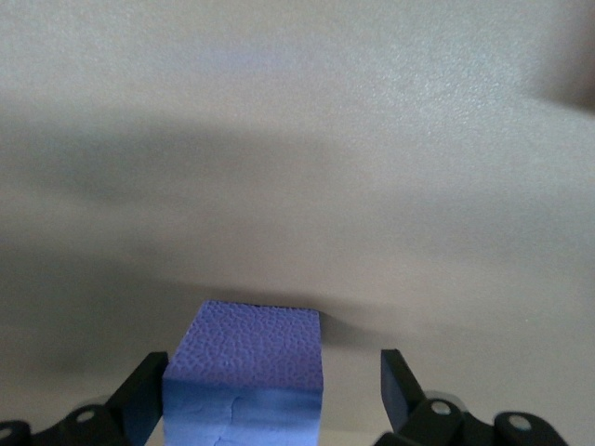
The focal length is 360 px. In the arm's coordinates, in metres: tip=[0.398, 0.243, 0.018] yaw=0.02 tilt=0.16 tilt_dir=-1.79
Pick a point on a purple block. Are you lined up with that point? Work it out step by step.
Purple block: pixel (243, 378)
Spot straight below the gripper: (276, 355)
Offset right in the image ~ -0.009 m
Offset up in the image ~ 0.012 m, after correcting for the viewing angle (in raw pixels, the point is below the landing spot)
Image right, in the arm's axes = (cos(yaw), sin(yaw)) = (cos(0.02), sin(0.02)) = (1.000, 0.020)
Image up, in the arm's axes = (-sin(yaw), cos(yaw)) = (-0.020, 1.000)
Move = offset right * image right + offset up * image up = -0.009 * (1.000, 0.020) + 0.012 * (-0.020, 1.000) = (-0.009, 0.012) m
Goal = tip + move = (0.398, 0.243) + (-0.009, 0.012) = (0.389, 0.255) m
Distance to move = sqrt((-0.009)**2 + 0.012**2) = 0.015 m
Lined up (within 0.02 m)? 0.015 < 0.02, so yes
